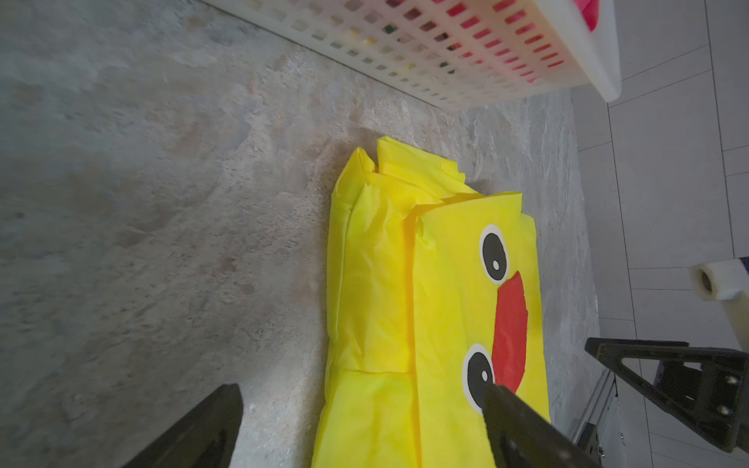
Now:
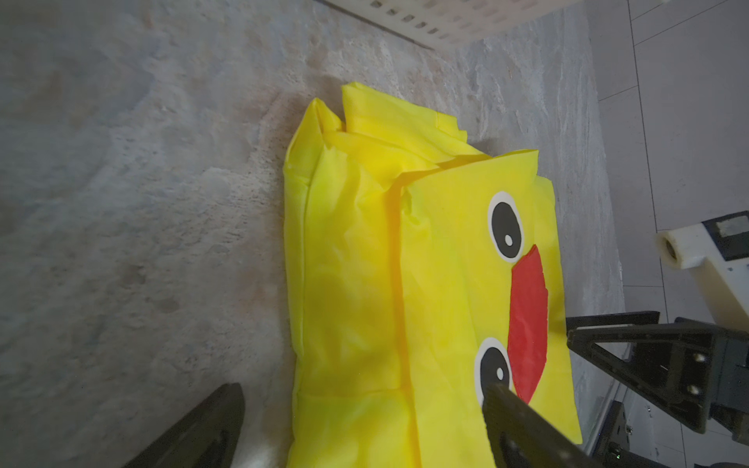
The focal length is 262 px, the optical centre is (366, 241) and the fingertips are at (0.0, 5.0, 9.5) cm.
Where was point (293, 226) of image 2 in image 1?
[337, 239]
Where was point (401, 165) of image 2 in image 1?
[415, 199]
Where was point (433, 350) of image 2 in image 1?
[434, 346]
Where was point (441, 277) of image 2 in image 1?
[441, 287]
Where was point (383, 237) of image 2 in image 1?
[401, 253]
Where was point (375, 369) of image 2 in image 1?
[390, 355]
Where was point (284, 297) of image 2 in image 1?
[323, 293]
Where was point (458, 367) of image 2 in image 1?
[452, 363]
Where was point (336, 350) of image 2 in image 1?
[363, 335]
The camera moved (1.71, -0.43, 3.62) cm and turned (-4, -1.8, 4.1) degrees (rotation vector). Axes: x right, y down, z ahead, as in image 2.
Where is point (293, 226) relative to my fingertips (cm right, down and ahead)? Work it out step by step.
Same point in image 1: (337, 239)
Lens distortion: small
With the camera's turn undone = (337, 239) rotated by (4, 1.8, -4.1) degrees = (345, 223)
Parallax in x = 345 - 293 = 52 px
Pixels from centre = 345 - 366 = -21 px
Depth = (focal length * move right - pixels from centre * move ahead) / parallax = (262 * 1.71 - (-21) * 3.62) / 52 = (448.02 - (-76.02)) / 52 = 524.04 / 52 = 10.1 cm
Right of the camera = (x - centre x) * depth / focal length = (293 - 366) * 10.1 / 262 = -2.8 cm
Down from the camera = (y - centre y) * depth / focal length = (226 - 241) * 10.1 / 262 = -0.6 cm
Offset = (right, down, depth) - fingertips = (-2.8, -0.6, 10.1) - (0.0, 5.0, 9.5) = (-2.8, -5.6, 0.6) cm
Between the fingers? no
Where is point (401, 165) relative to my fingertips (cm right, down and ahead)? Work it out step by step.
Same point in image 1: (415, 199)
Lens distortion: small
With the camera's turn undone = (415, 199) rotated by (4, 1.8, -4.1) degrees = (420, 176)
Parallax in x = 420 - 401 = 19 px
Pixels from centre = 420 - 366 = 54 px
Depth = (focal length * move right - pixels from centre * move ahead) / parallax = (262 * 1.71 - 54 * 3.62) / 19 = (448.02 - 195.48) / 19 = 252.54 / 19 = 13.3 cm
Right of the camera ≈ 1.8 cm
Down from the camera ≈ -3.6 cm
Offset = (right, down, depth) - fingertips = (1.8, -3.6, 13.3) - (0.0, 5.0, 9.5) = (1.8, -8.6, 3.8) cm
Between the fingers? no
